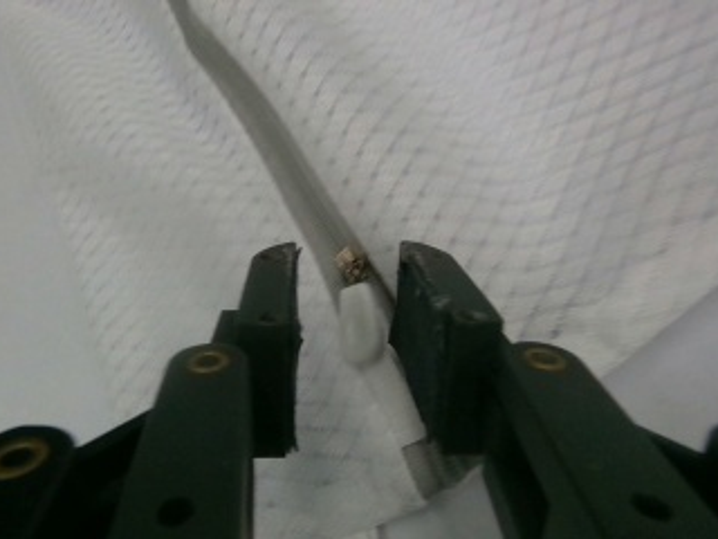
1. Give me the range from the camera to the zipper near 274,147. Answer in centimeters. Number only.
14.3
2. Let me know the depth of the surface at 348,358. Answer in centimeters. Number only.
10.5
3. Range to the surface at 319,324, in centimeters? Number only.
11.2
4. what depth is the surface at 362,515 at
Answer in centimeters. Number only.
9.6
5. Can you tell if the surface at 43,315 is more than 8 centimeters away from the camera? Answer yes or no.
yes
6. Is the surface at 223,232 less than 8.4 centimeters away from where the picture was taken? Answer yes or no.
no
